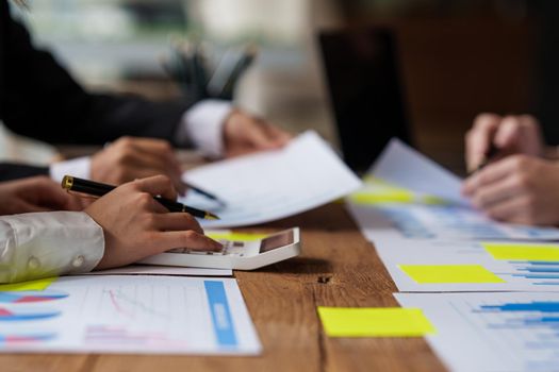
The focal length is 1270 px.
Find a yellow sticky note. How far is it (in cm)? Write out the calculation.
Pixel: (375, 322)
Endpoints: (321, 319), (432, 325)
Span in pixels = √((432 − 321)² + (325 − 319)²) = 111 px
Actual span ≈ 9.0 cm
Distance from the camera = focal length × actual span ÷ span in pixels = 1270 × 9.0 ÷ 111 = 103.0 cm
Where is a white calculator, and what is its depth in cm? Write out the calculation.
Pixel: (236, 253)
Endpoints: (141, 261), (300, 247)
Span in pixels = √((300 − 141)² + (261 − 247)²) = 160 px
Actual span ≈ 14.4 cm
Distance from the camera = focal length × actual span ÷ span in pixels = 1270 × 14.4 ÷ 160 = 114.3 cm
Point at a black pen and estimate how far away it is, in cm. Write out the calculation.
Pixel: (108, 188)
Endpoints: (62, 181), (218, 217)
Span in pixels = √((218 − 62)² + (217 − 181)²) = 160 px
Actual span ≈ 14.6 cm
Distance from the camera = focal length × actual span ÷ span in pixels = 1270 × 14.6 ÷ 160 = 115.9 cm
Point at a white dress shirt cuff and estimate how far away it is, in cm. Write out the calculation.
Pixel: (204, 127)
Endpoints: (197, 148), (215, 100)
Span in pixels = √((215 − 197)² + (148 − 100)²) = 51 px
Actual span ≈ 7.1 cm
Distance from the camera = focal length × actual span ÷ span in pixels = 1270 × 7.1 ÷ 51 = 176.8 cm
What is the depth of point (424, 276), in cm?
114.8
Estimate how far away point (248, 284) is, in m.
1.100
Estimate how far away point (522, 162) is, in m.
1.444
